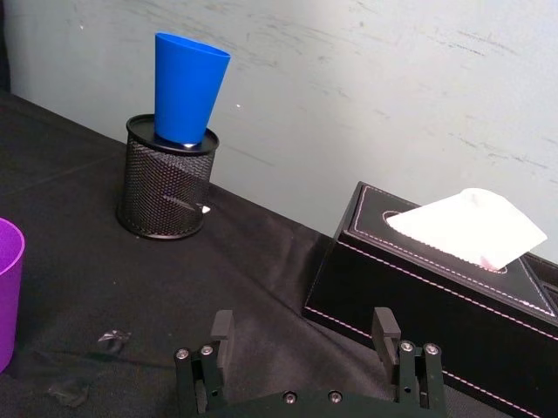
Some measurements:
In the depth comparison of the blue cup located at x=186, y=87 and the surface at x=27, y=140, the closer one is the blue cup located at x=186, y=87.
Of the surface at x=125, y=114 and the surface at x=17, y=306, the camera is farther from the surface at x=125, y=114.
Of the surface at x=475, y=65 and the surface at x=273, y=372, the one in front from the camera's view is the surface at x=273, y=372.
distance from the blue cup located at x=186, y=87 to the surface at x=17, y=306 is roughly 19 centimeters
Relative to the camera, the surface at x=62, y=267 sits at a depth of 27 centimeters.
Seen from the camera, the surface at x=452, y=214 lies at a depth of 29 centimeters.
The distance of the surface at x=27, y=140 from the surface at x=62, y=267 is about 24 centimeters.
